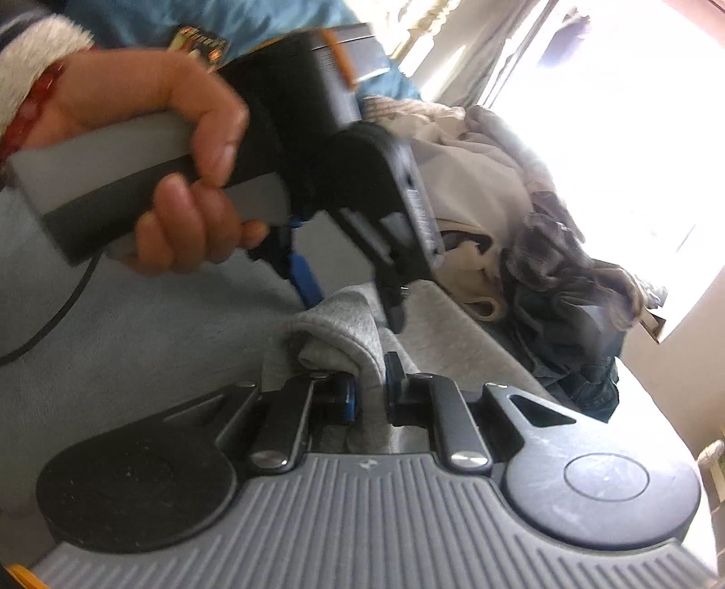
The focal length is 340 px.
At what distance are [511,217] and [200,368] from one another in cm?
38.4

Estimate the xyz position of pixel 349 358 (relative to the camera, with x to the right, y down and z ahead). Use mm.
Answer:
(-7, 23, 106)

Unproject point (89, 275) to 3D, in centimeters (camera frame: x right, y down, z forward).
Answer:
(-19.6, -0.8, 17.8)

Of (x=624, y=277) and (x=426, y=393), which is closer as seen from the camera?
(x=426, y=393)

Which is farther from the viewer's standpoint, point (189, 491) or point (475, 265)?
point (475, 265)

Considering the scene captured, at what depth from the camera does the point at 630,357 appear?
4.583ft

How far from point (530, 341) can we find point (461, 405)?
0.311m

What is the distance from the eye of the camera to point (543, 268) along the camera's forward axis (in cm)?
38.0

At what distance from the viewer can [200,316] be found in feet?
0.706

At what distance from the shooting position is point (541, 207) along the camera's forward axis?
0.425 meters

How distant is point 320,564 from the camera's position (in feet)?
0.112

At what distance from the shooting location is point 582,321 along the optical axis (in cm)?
33.8

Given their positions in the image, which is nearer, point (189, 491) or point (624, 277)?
point (189, 491)

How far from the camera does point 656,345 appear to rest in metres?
1.310

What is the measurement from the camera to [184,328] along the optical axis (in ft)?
0.655

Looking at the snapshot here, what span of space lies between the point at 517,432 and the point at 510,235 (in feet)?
1.224

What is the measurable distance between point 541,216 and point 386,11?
3.711ft

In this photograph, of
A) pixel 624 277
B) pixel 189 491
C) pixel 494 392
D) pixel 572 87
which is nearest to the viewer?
pixel 189 491

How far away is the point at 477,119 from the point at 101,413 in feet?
2.013

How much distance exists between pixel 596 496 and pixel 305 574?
4.8 cm

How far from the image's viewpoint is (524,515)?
41mm

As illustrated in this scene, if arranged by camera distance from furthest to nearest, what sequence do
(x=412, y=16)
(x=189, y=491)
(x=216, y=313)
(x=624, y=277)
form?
(x=412, y=16) → (x=624, y=277) → (x=216, y=313) → (x=189, y=491)

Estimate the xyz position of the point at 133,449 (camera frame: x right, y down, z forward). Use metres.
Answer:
(-0.048, 0.033, 0.050)
